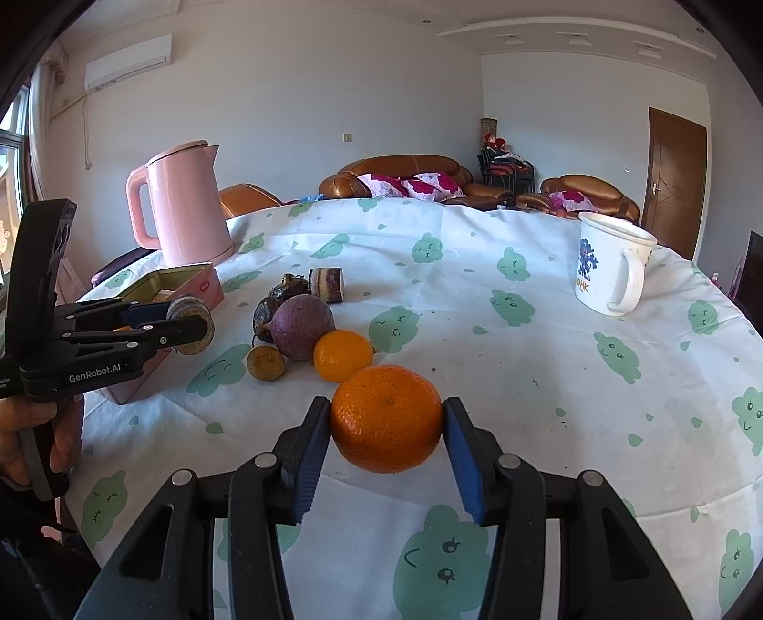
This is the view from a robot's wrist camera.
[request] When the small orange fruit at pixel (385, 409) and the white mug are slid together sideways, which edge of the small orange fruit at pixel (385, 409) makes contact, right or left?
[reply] right
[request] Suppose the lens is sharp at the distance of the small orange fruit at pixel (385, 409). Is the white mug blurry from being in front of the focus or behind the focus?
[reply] behind the focus
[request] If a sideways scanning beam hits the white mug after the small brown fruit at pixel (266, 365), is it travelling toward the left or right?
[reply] right
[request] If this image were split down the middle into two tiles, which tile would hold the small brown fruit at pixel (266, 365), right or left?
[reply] left
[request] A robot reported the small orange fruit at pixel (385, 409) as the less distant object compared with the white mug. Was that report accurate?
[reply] yes
